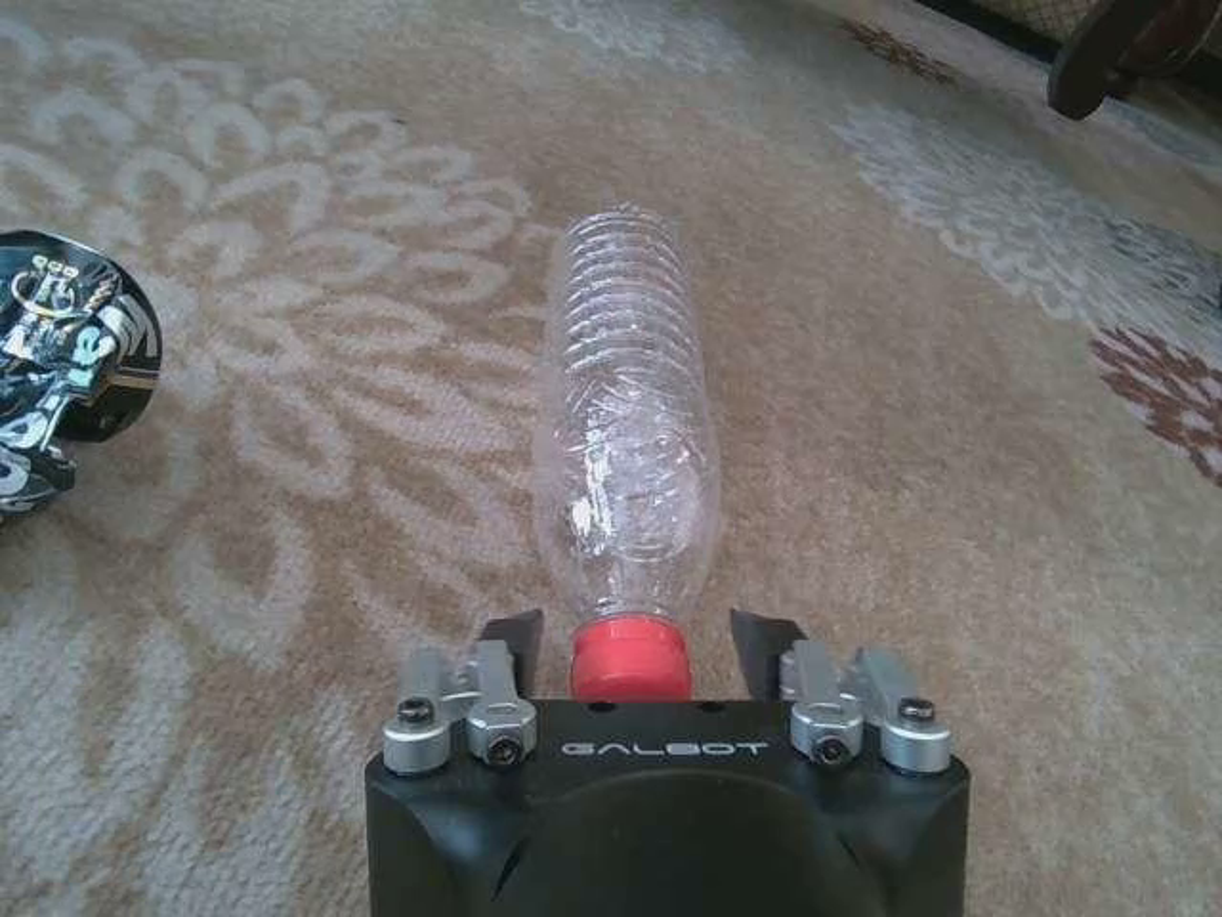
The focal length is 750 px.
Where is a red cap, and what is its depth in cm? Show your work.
Pixel: (629, 661)
Edge pixels: (571, 657), (688, 657)
Apparent size = 688 - 571 = 117 px
True size ≈ 3.0 cm
Distance = focal length · true size / apparent size = 750 · 3.0 / 117 = 19.2 cm
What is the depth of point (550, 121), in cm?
50.3
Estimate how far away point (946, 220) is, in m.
0.640
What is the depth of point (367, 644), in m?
0.213
